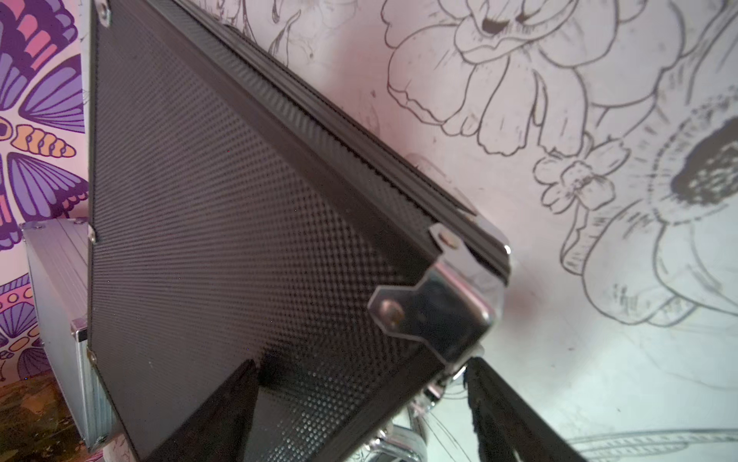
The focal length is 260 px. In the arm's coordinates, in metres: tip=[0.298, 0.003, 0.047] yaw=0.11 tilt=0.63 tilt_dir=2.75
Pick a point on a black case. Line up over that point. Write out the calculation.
Black case: at (260, 212)
Where the gripper would land: (364, 374)
Offset right in the image ≈ -0.029 m
Offset up in the image ≈ 0.056 m
Image right, in the arm's axes = (cos(yaw), sin(yaw)) = (cos(0.11), sin(0.11)) = (0.994, 0.110)
Image up, in the arm's axes = (-sin(yaw), cos(yaw)) = (-0.110, 0.994)
Move = offset right · image right + offset up · image up = -0.029 · (0.994, 0.110) + 0.056 · (-0.110, 0.994) = (-0.035, 0.052) m
Target = tip + move = (0.298, 0.003) + (-0.035, 0.052) = (0.263, 0.055) m
Length of the move = √((-0.035)² + 0.052²) = 0.063 m
Lined up before moving (within 0.02 m)? 0.063 ≥ 0.02, so no
